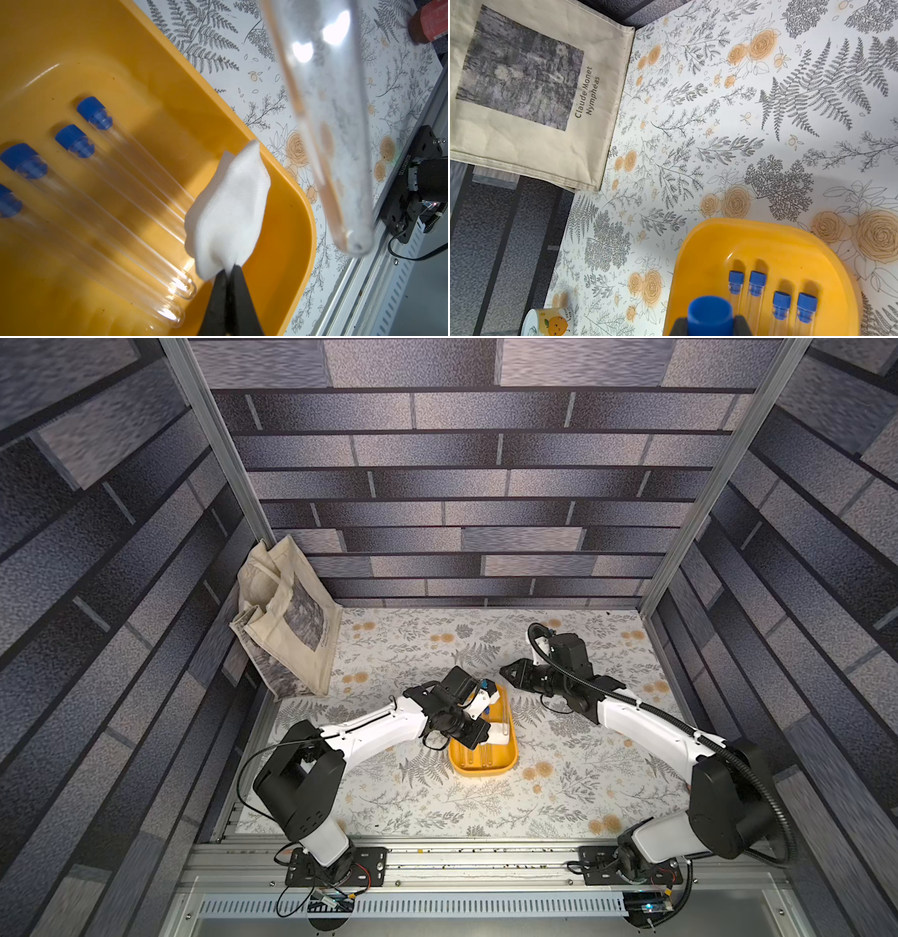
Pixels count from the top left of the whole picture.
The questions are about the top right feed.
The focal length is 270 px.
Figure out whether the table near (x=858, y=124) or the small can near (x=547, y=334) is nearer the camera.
table

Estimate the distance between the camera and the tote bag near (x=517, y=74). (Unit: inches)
20.9

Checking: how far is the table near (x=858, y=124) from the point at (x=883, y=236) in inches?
3.8

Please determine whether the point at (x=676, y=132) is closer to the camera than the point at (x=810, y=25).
no

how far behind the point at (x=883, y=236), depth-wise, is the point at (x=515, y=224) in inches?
18.2

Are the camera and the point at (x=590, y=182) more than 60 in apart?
no

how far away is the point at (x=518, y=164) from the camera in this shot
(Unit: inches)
21.3

